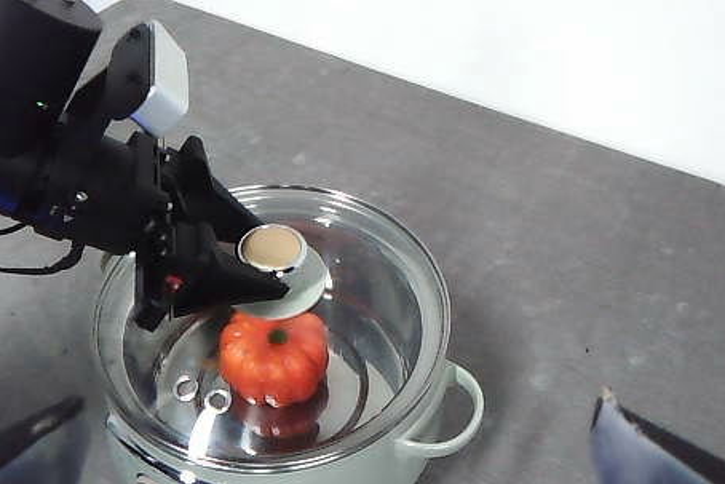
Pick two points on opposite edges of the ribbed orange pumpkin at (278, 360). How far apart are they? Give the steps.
Physical size ~ 8.1 cm
Edge pixels: (217, 360), (328, 360)
Size in the image = 328 - 217 = 111 px
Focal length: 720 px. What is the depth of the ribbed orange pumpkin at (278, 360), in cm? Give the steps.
Distance = focal length * physical size / size in the image = 720 * 8.1 / 111 = 52.5 cm
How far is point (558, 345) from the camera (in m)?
0.642
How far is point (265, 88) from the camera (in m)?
0.912
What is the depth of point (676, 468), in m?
0.104
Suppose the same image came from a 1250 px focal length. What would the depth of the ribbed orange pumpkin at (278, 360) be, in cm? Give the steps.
Distance = focal length * physical size / size in the image = 1250 * 8.1 / 111 = 91.2 cm
